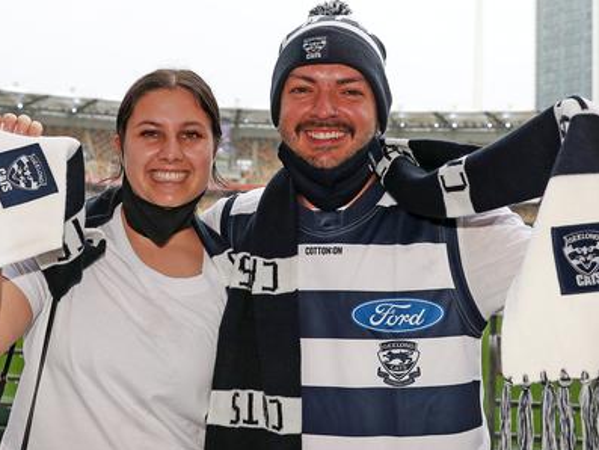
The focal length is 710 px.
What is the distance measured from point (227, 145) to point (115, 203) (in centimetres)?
3049

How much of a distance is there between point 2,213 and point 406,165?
877mm

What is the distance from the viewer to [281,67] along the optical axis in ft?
5.73

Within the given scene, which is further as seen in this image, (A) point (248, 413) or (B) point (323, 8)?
(B) point (323, 8)

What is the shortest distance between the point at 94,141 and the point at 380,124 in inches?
1203

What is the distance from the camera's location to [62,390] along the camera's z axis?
1.43 metres

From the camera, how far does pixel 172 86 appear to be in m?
1.58

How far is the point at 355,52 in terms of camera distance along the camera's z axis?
1680 mm

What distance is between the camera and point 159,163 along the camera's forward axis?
1.56 m

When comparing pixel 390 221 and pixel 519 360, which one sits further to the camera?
pixel 390 221

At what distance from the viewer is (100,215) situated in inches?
64.1

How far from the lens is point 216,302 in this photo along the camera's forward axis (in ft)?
5.22

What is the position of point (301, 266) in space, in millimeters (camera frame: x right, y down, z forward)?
(3, 93, 1611)

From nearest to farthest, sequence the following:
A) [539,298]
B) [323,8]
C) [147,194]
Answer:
[539,298]
[147,194]
[323,8]

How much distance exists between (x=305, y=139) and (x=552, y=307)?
26.3 inches

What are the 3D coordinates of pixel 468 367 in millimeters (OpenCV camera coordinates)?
(373, 314, 1575)

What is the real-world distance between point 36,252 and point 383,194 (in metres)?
0.77

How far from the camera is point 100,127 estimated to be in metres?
31.1

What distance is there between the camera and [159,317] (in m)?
1.48

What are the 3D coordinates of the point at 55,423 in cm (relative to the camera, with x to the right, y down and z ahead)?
(-48, 39, 141)

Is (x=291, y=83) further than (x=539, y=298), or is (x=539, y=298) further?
(x=291, y=83)

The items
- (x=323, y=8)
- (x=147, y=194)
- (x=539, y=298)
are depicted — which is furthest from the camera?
(x=323, y=8)

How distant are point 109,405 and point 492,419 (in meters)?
2.40
